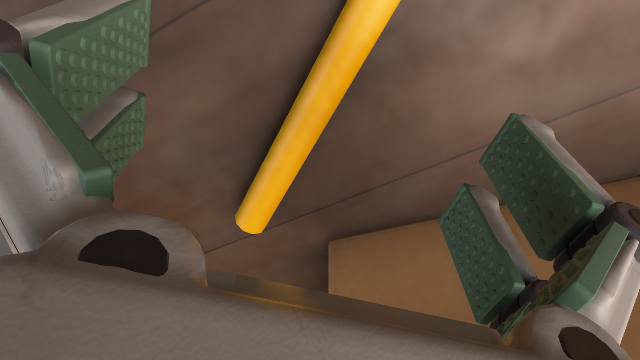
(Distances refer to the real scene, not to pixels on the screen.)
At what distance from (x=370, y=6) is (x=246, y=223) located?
0.123 meters

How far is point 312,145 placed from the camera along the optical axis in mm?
179

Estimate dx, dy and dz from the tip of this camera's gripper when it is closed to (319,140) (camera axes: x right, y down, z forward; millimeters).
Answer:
(-1, -3, 66)

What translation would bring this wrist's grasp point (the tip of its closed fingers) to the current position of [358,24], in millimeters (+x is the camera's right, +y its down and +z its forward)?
(14, -41, 16)

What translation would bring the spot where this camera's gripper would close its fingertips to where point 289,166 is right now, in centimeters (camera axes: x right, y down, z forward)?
(-1.5, 1.1, 5.5)

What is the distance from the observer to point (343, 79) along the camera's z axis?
157mm

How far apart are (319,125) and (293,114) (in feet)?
0.041

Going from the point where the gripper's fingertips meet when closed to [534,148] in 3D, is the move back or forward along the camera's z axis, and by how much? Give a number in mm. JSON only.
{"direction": "back", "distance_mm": 19}

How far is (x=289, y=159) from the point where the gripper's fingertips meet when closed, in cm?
5.5

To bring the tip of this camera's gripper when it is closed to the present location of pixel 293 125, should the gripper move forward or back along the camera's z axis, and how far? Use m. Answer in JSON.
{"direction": "forward", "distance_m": 0.044}

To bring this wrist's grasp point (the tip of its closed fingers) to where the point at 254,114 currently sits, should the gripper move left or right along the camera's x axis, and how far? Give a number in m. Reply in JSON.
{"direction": "left", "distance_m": 0.032}

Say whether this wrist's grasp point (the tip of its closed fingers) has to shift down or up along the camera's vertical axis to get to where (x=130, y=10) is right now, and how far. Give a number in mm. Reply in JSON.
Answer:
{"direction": "up", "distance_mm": 25}

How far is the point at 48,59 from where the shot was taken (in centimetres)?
6.9

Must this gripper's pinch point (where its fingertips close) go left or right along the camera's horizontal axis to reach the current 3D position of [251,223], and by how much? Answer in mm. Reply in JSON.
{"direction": "left", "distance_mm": 37}

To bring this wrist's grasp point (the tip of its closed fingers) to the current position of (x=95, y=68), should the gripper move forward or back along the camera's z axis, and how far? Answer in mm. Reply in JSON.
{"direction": "back", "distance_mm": 44}

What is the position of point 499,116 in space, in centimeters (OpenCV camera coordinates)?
(8.7, -3.1, 18.4)

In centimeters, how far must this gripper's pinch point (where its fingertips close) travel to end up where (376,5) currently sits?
5.2

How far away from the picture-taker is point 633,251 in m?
0.076

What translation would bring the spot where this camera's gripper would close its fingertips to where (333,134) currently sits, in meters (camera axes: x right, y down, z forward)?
(0.006, -0.006, 0.064)

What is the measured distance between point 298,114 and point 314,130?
0.010m
